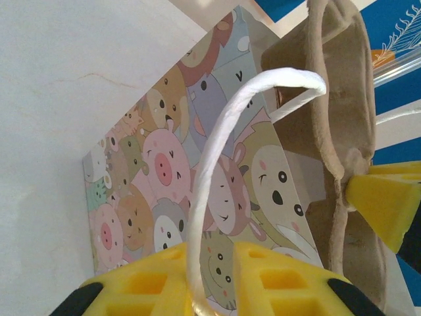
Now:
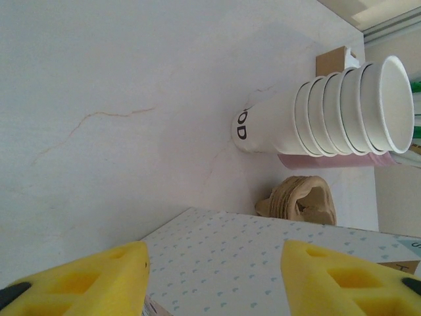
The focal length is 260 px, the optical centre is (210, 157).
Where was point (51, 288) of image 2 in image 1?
on the gripper
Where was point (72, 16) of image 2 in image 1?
[95, 24]
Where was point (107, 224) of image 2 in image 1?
[89, 139]
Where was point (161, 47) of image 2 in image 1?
[146, 57]
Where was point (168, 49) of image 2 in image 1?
[150, 60]
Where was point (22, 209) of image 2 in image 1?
[36, 104]
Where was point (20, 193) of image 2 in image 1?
[38, 95]
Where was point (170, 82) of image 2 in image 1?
[149, 78]
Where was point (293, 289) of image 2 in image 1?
on the gripper
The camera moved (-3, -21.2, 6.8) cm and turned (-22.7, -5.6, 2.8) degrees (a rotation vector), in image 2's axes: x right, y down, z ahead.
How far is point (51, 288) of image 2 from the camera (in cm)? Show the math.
In image 1: it moves with the camera, so can't triangulate
Estimated depth: about 6.2 cm
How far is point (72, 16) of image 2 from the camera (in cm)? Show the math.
In image 1: (95, 24)
Lens distortion: small
Without the rotation = (95, 24) rotated by (22.7, 5.6, -2.8) degrees = (79, -129)
Parallax in y = -129 - 16 = -145 px
Pixels from centre = -129 - 157 = -286 px
Depth = (focal length * move down - pixels from centre * move ahead) / parallax = (260 * (-21.2) - (-286) * 6.8) / (-145) = (-5512 - (-1944.8)) / (-145) = -3567.2 / (-145) = 24.6 cm
